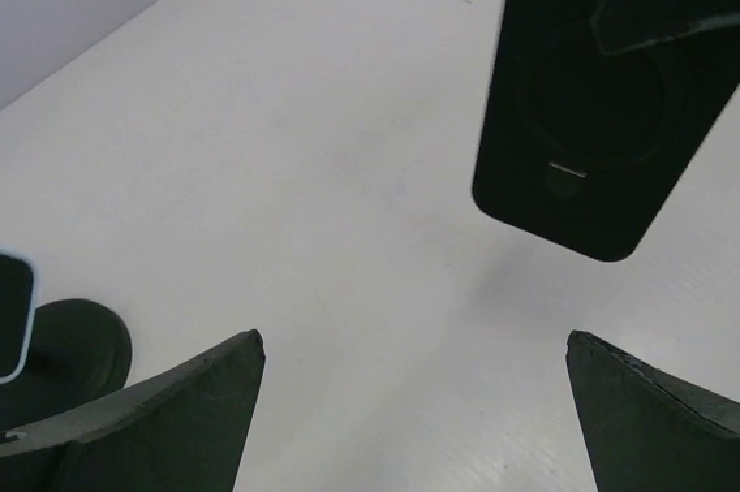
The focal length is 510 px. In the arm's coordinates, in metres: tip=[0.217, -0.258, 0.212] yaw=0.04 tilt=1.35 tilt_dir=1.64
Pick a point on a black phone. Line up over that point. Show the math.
Black phone: at (18, 276)
Where the gripper would land: (461, 448)
Offset right in the picture: about -0.242 m
Offset up in the picture: about 0.082 m
Picture right, in the arm's axes = (cos(yaw), sin(yaw)) = (cos(0.04), sin(0.04)) = (0.999, 0.040)
Picture up, in the arm's axes = (-sin(yaw), cos(yaw)) = (-0.040, 0.999)
Move = offset right * picture right + offset up * picture up = -0.242 * (0.999, 0.040) + 0.082 * (-0.040, 0.999) = (-0.245, 0.072) m
Target = tip + move = (0.217, -0.258) + (-0.245, 0.072) = (-0.028, -0.186) m
Distance to move = sqrt((-0.245)^2 + 0.072^2) = 0.255 m
Lined up before the move (within 0.02 m)? 0.255 >= 0.02, so no
